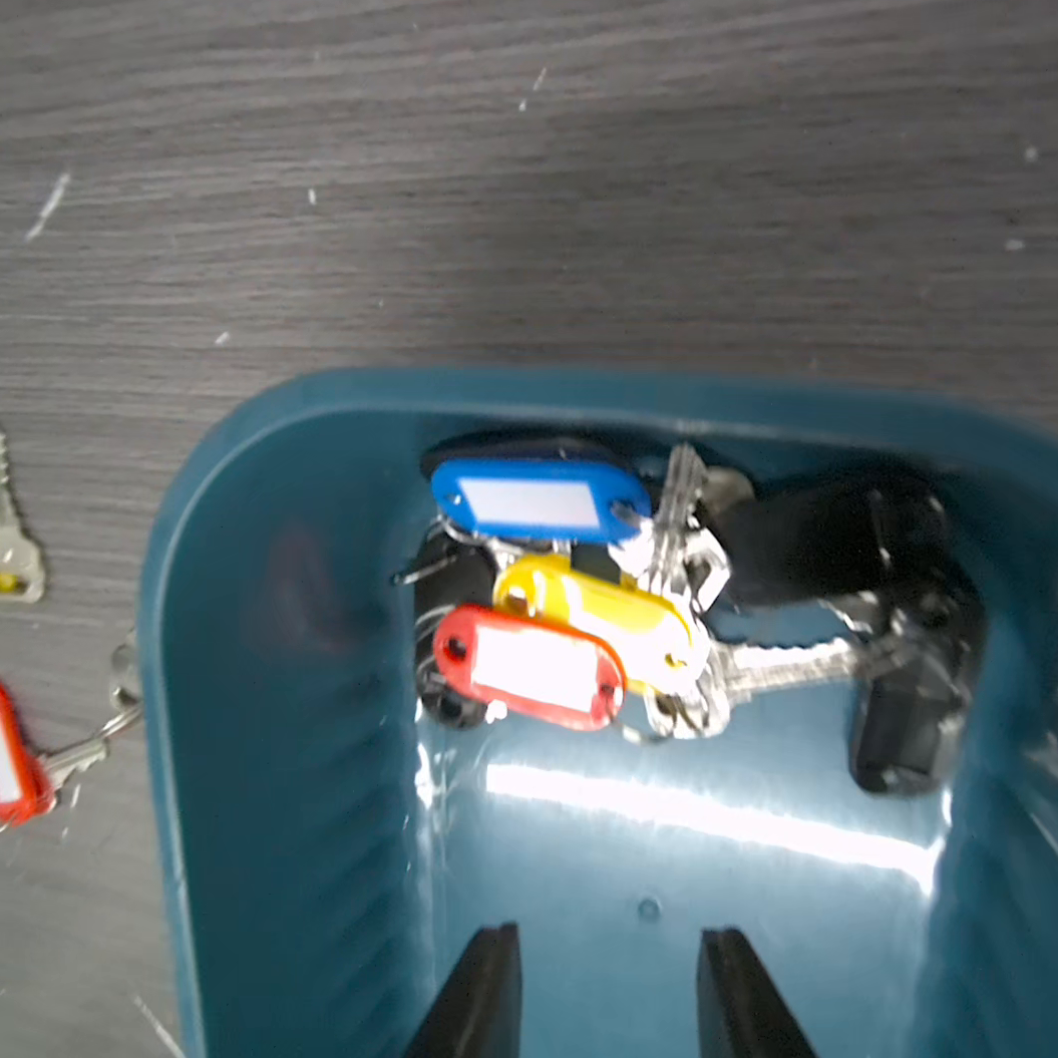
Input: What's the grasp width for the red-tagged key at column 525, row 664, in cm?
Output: 2.1 cm
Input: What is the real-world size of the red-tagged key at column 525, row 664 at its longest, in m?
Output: 0.045 m
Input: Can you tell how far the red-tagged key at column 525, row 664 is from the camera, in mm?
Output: 147 mm
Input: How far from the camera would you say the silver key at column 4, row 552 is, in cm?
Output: 21.8 cm
